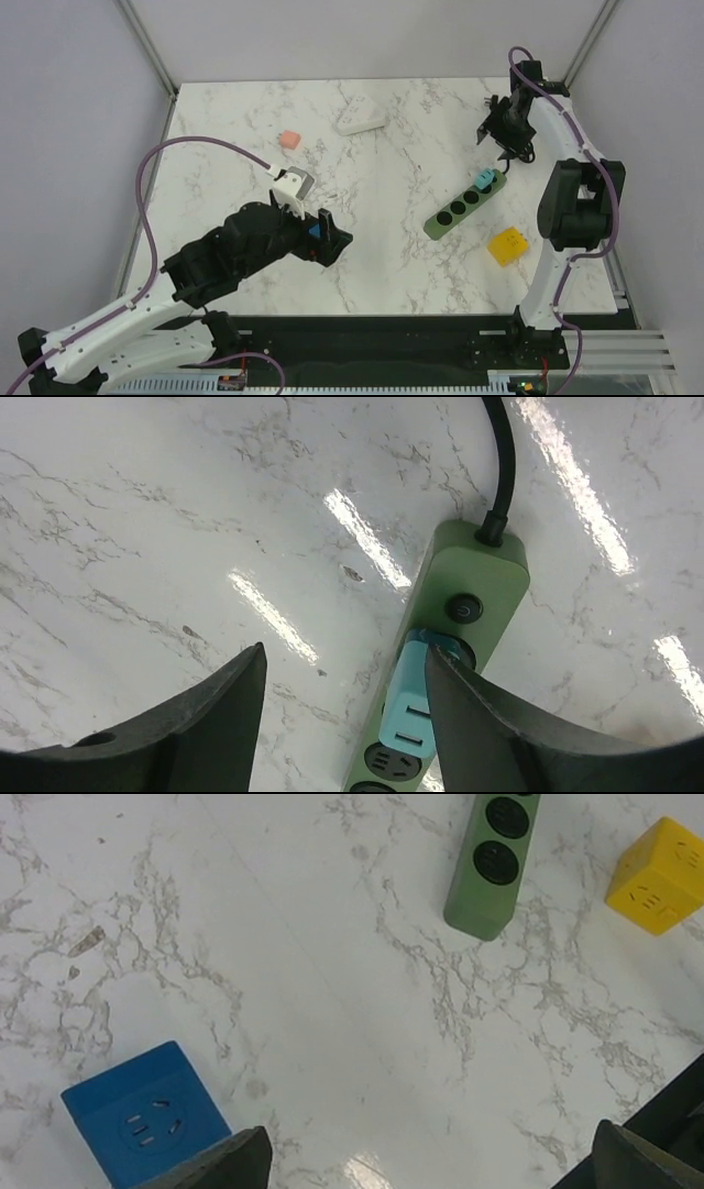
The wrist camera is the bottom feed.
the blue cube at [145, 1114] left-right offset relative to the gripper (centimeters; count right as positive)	-14
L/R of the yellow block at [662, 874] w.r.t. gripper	right
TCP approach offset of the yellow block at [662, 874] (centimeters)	33
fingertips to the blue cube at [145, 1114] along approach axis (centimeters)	8
